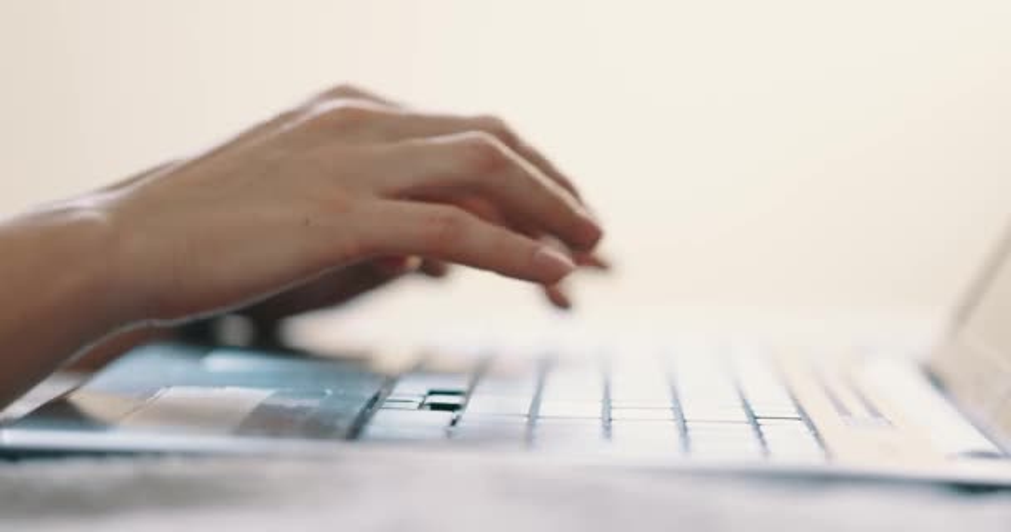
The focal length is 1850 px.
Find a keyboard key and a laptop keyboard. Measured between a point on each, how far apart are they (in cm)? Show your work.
Keyboard key: at (403, 433), depth ≈ 40.1 cm
Laptop keyboard: at (607, 408), depth ≈ 43.7 cm
Difference in the image plane ≈ 4.6 cm
Depth difference = 43.7 - 40.1 = 3.6 cm
Straight-line distance = √(difference in the image plane² + depth difference²) = √(4.6² + 3.6²) = 5.8 cm
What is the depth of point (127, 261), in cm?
43.2
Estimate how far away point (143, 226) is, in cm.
44.0
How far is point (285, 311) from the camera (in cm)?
56.0
